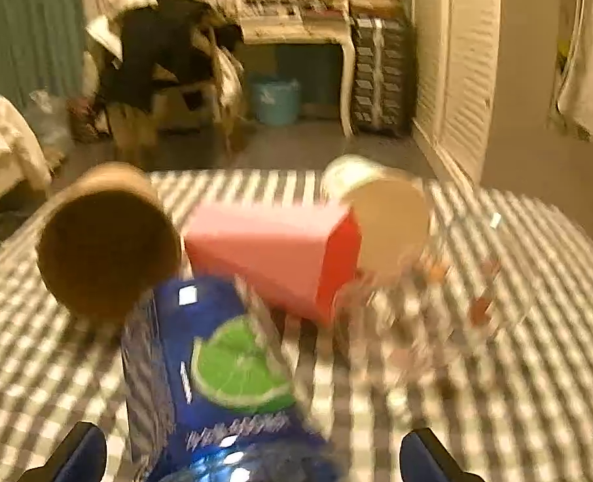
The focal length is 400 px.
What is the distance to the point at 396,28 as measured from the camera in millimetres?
1970

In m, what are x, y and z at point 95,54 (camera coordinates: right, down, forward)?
(-0.921, -0.950, 1.633)

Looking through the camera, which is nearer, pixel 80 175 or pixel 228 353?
pixel 228 353

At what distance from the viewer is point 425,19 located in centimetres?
194.2

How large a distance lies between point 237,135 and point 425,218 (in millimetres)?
2210

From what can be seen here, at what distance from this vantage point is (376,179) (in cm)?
25.2

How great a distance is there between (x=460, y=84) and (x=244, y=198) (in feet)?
4.962

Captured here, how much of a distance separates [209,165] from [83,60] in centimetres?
176.5

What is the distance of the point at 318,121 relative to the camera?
2590mm

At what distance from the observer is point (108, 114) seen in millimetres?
1829

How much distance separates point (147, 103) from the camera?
5.391ft

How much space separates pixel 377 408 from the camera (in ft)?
0.588

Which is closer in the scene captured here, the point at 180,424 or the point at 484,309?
the point at 180,424

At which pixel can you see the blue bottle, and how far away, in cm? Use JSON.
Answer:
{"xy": [228, 421], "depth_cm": 10.2}

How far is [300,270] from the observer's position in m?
0.207

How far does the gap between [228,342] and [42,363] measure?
147 millimetres

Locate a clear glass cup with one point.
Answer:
[438, 304]

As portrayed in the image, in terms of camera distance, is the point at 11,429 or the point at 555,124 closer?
the point at 11,429

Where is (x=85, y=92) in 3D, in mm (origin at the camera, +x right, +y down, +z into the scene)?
(-1582, -1241, 2703)
